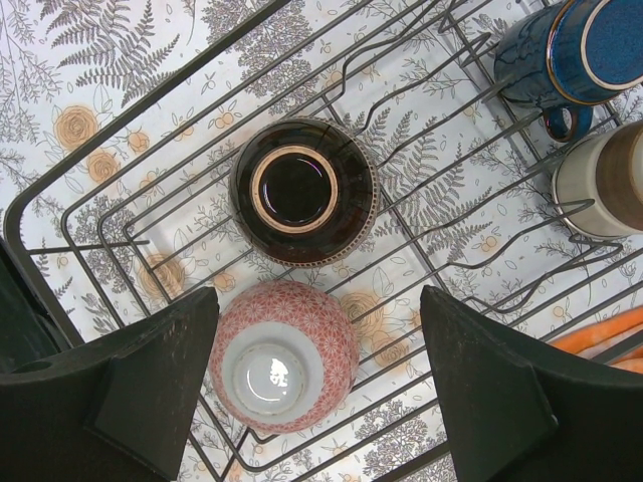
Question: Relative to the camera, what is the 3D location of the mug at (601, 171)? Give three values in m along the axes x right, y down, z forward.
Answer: (0.168, -0.045, 0.234)

